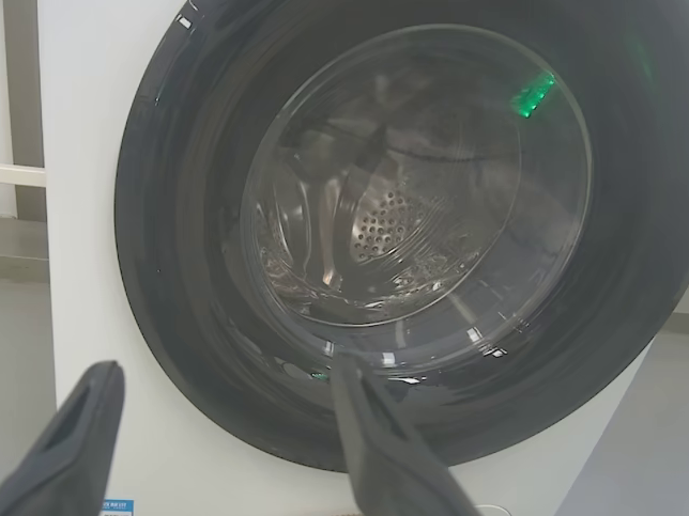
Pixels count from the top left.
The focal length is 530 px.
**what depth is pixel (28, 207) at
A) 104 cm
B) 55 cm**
A)

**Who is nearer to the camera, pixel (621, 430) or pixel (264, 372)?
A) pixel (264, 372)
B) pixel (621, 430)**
A)

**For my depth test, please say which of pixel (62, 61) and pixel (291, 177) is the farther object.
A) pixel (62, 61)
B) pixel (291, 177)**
B)

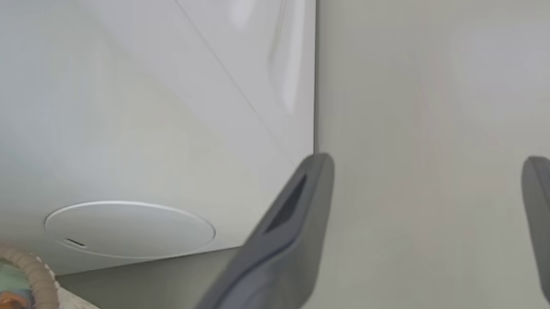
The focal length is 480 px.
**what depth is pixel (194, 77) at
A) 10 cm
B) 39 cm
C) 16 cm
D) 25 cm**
D)

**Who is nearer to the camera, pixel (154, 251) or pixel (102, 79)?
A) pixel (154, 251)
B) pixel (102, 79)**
B)

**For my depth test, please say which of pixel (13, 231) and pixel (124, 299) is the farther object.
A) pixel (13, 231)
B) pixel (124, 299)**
B)

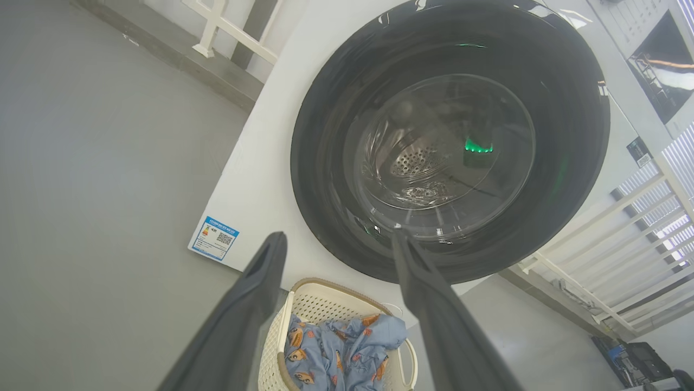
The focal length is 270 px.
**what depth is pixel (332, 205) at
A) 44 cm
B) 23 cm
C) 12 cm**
A)

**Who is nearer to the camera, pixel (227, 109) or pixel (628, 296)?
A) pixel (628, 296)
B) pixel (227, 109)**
B)

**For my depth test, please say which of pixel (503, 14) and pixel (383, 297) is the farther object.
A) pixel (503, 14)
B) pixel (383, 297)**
B)

